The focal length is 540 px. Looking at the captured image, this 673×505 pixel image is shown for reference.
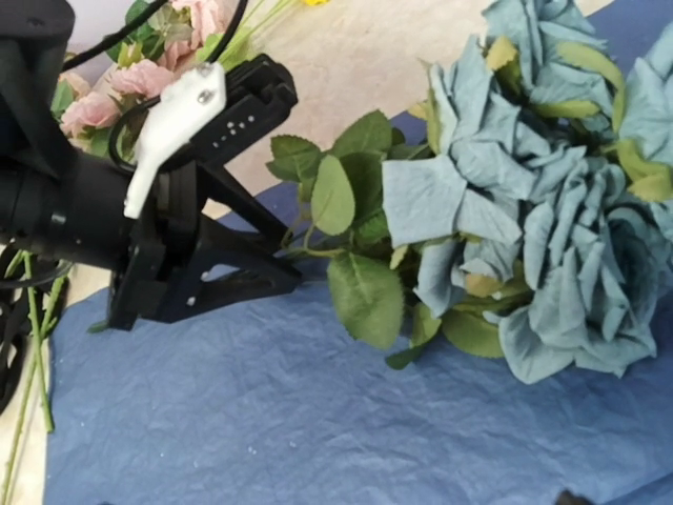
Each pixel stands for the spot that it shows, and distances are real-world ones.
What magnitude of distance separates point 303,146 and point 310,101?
125 mm

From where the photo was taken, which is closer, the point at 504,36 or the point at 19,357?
the point at 504,36

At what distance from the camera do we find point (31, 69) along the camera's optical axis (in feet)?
0.60

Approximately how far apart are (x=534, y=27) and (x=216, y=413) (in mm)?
259

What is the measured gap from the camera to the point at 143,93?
0.48 m

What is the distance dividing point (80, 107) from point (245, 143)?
0.33 m

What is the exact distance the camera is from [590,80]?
0.17 meters

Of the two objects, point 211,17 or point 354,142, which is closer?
point 354,142

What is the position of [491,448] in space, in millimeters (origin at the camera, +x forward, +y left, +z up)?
(229, -72, -88)

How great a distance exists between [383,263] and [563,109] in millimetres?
110

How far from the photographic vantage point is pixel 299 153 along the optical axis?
0.993 ft

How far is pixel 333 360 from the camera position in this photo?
11.39 inches

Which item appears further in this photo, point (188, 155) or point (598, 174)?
point (188, 155)

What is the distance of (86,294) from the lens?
426 millimetres

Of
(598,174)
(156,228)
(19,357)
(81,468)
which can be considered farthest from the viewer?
(19,357)

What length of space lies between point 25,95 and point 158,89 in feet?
1.04

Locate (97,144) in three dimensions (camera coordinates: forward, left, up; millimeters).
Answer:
(481, 222, 103)

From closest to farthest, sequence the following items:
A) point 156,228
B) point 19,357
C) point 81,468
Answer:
point 156,228 → point 81,468 → point 19,357

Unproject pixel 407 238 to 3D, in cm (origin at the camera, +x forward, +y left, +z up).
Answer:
(21.4, -3.1, 0.6)

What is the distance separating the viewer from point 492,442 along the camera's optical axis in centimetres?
23.0

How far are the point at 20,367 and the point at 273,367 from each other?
26.6cm

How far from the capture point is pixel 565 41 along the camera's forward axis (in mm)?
176

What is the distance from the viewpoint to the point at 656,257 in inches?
7.20
